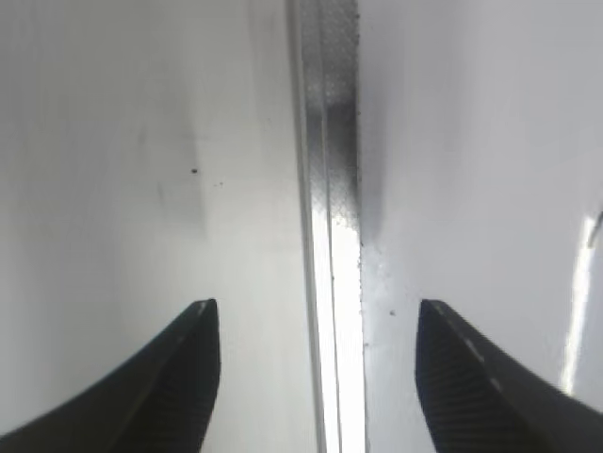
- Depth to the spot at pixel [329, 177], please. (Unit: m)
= 0.153
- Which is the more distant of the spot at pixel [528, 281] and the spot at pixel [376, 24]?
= spot at pixel [528, 281]
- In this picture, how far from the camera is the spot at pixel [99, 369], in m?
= 0.170
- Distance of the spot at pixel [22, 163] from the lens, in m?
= 0.143
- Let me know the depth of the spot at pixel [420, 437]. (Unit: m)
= 0.194
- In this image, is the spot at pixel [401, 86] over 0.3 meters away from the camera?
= No
